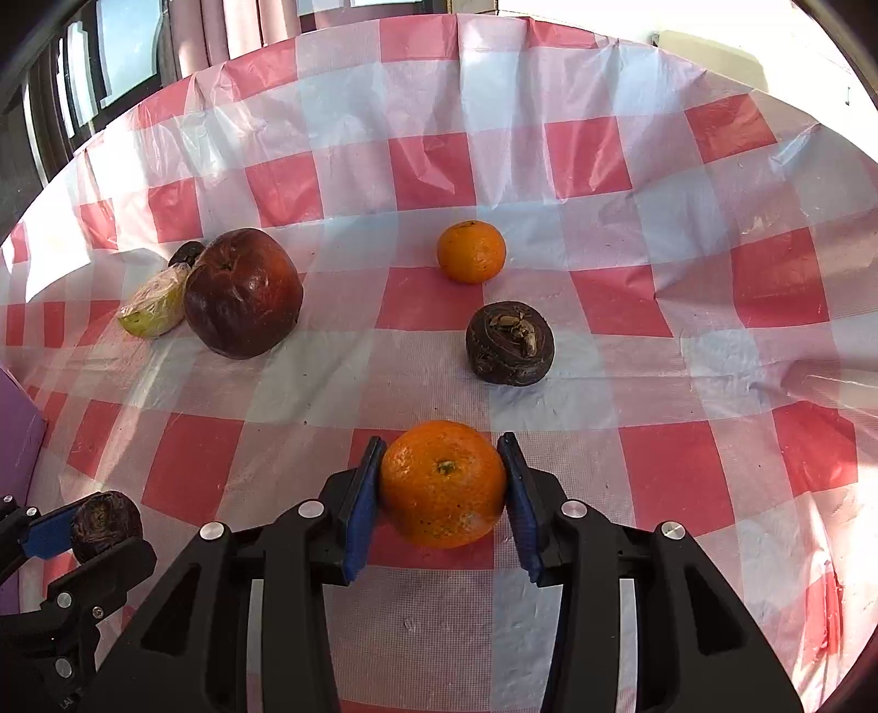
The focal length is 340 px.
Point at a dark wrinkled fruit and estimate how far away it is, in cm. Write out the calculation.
Pixel: (510, 343)
Endpoints: (466, 343), (553, 343)
Size in the image = 553 - 466 = 87 px
Actual size: about 3.8 cm
Distance = focal length * actual size / size in the image = 340 * 3.8 / 87 = 14.9 cm
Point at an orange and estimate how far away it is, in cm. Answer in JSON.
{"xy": [443, 476], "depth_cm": 9.1}
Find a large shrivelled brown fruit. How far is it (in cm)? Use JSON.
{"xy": [242, 303], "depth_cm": 13.3}
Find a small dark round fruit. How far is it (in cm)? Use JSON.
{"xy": [187, 253], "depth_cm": 19.7}
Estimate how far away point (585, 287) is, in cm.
19.0
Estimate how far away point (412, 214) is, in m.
0.22
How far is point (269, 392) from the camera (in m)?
0.15
